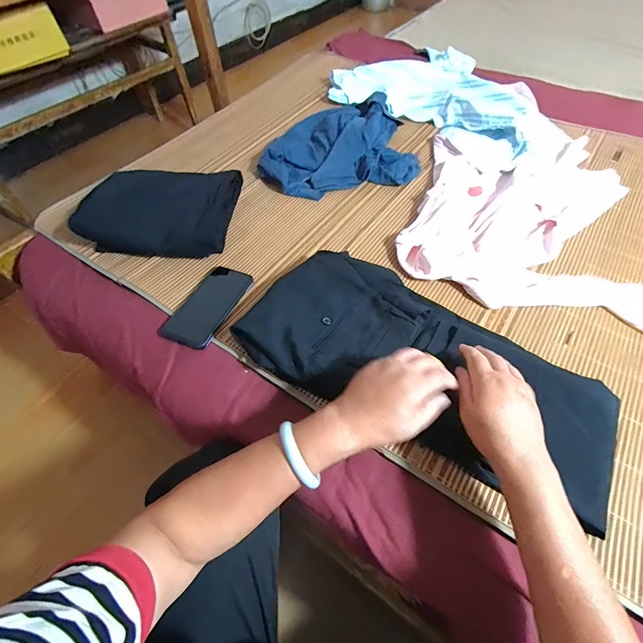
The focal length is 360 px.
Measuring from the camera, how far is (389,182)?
0.770 meters

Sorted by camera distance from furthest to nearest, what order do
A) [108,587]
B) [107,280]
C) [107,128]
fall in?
1. [107,128]
2. [107,280]
3. [108,587]

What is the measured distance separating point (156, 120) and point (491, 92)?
1432mm

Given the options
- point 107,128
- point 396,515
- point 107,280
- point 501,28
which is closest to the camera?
point 396,515

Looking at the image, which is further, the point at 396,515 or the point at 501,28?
the point at 501,28

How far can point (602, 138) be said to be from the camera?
0.849 m

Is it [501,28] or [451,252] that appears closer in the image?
[451,252]

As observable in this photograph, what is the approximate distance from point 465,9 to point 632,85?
0.652 m

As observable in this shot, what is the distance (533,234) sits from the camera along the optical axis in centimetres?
67.6

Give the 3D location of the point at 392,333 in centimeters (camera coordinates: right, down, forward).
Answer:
(10.7, 1.8, 54.2)

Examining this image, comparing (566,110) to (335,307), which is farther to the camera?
(566,110)

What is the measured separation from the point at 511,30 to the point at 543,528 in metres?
1.707

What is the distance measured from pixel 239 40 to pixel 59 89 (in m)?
0.968

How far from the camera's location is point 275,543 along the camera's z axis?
1.506 ft

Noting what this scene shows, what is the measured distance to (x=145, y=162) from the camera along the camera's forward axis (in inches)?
33.38

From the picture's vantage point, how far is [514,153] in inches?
31.54

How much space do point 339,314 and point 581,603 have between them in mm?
399

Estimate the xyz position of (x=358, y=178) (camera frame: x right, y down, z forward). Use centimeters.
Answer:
(7.9, -30.7, 77.0)

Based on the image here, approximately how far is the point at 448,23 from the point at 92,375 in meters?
1.703

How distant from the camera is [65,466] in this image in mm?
926

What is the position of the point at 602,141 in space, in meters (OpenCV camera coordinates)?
(0.661, -0.422, 0.846)

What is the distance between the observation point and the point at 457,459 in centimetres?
44.1

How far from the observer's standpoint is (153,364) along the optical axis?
0.541 meters
